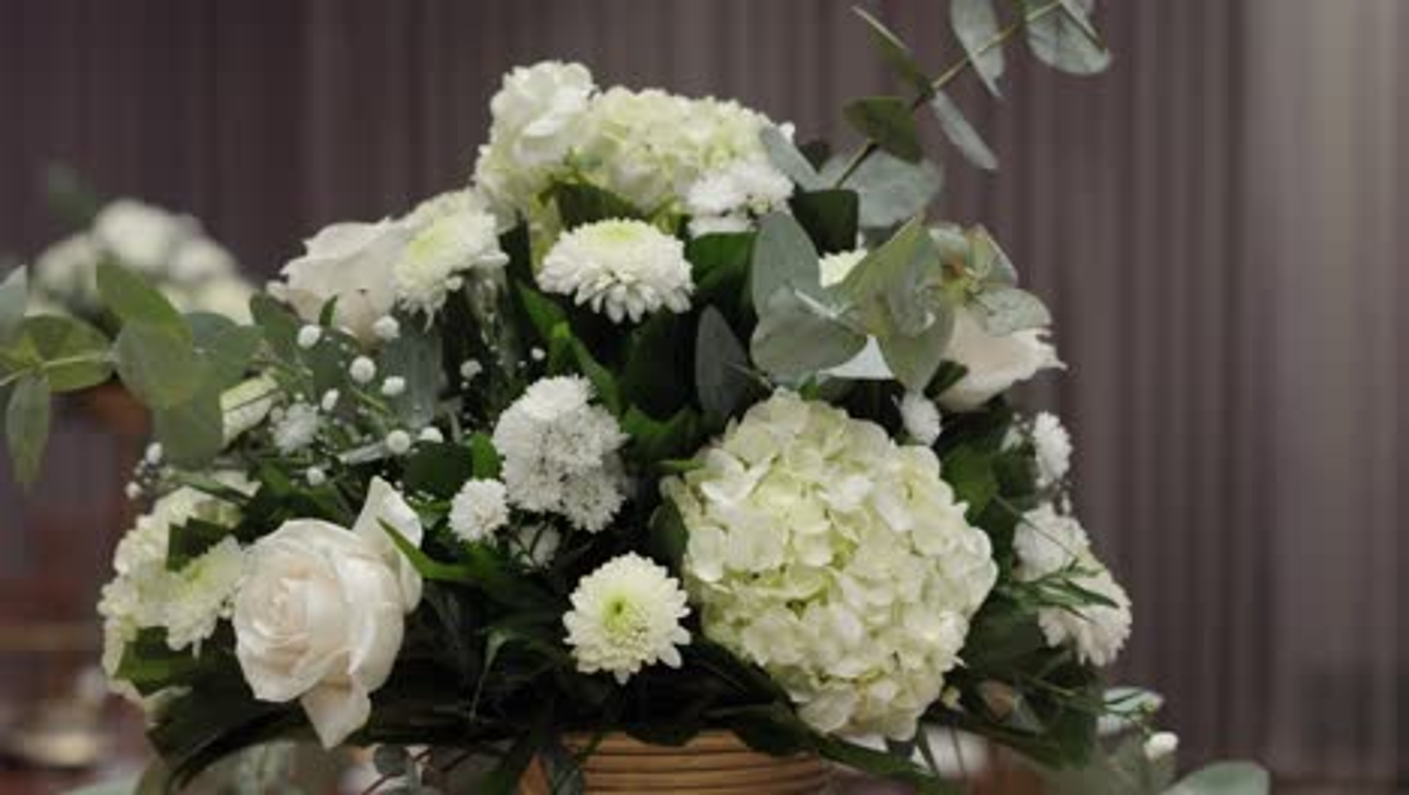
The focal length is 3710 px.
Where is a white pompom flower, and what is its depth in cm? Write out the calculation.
Location: (618, 269)
Edges: (546, 260), (690, 278)
Apparent size = sqrt((690 - 546)^2 + (278 - 260)^2) = 145 px
Real size: about 7.1 cm
Distance from the camera = focal length * real size / apparent size = 3710 * 7.1 / 145 = 181.7 cm
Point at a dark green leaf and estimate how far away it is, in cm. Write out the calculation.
Location: (721, 365)
Edges: (712, 308), (727, 414)
Apparent size = sqrt((727 - 712)^2 + (414 - 308)^2) = 107 px
Real size: about 5.1 cm
Distance from the camera = focal length * real size / apparent size = 3710 * 5.1 / 107 = 176.8 cm
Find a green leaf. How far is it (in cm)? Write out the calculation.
Location: (889, 188)
Edges: (823, 179), (937, 194)
Apparent size = sqrt((937 - 823)^2 + (194 - 179)^2) = 115 px
Real size: about 6.1 cm
Distance from the camera = focal length * real size / apparent size = 3710 * 6.1 / 115 = 196.8 cm
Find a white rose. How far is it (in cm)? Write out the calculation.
Location: (320, 624)
Edges: (305, 519), (332, 745)
Apparent size = sqrt((332 - 305)^2 + (745 - 519)^2) = 228 px
Real size: about 10.6 cm
Distance from the camera = focal length * real size / apparent size = 3710 * 10.6 / 228 = 172.5 cm
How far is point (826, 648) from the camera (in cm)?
172.7
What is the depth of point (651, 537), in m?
1.768
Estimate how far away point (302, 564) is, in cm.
174.4
